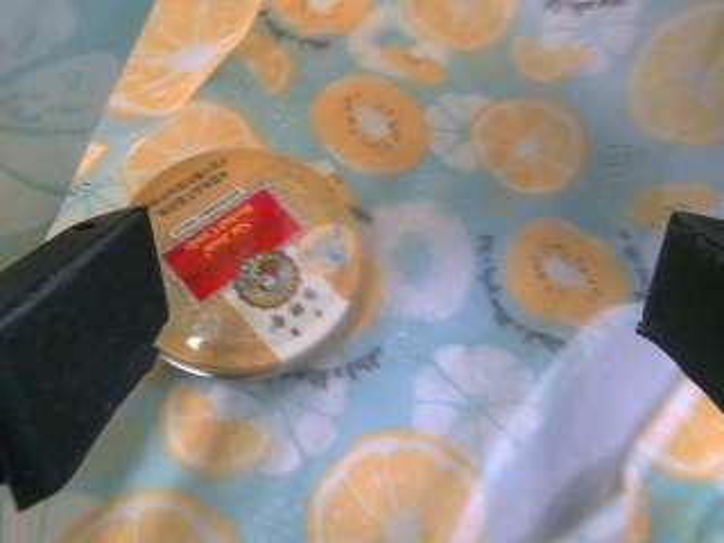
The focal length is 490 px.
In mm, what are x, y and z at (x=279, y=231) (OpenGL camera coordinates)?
(-25, 12, -147)

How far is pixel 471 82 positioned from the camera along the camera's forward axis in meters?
0.214

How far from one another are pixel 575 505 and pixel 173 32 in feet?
0.752

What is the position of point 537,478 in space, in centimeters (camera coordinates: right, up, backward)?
(5.5, -6.5, -15.1)

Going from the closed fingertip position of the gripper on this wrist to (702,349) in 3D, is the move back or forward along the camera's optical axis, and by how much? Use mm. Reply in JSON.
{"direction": "back", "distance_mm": 33}

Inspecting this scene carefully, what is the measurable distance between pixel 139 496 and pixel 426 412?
0.277 ft

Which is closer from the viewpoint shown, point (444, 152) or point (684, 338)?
point (684, 338)

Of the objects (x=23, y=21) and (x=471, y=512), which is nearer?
(x=471, y=512)

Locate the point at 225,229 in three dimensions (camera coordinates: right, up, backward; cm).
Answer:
(-4.0, 1.2, -14.5)

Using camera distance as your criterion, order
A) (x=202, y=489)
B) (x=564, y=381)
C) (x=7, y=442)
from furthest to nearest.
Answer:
1. (x=564, y=381)
2. (x=202, y=489)
3. (x=7, y=442)

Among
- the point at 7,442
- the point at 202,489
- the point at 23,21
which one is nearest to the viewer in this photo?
the point at 7,442

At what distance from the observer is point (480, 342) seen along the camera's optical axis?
166 millimetres

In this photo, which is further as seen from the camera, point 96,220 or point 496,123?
point 496,123

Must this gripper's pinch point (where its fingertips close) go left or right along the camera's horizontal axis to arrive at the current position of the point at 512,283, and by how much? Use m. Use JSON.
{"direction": "right", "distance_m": 0.048}

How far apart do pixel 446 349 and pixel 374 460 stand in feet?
0.141

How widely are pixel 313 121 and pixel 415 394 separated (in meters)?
0.112

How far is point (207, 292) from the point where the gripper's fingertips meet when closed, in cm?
5.8

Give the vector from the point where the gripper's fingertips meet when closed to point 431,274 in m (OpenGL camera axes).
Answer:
(0.018, -0.006, -0.067)

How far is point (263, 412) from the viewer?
0.481ft

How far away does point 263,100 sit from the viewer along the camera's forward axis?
19.6 cm

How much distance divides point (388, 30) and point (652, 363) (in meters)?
0.176

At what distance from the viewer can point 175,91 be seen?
0.191 meters

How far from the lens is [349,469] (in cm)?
14.4

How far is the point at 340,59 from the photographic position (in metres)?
0.210

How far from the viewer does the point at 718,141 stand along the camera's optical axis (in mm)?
177

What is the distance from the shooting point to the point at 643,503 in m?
0.154

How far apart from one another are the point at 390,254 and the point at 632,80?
124 mm
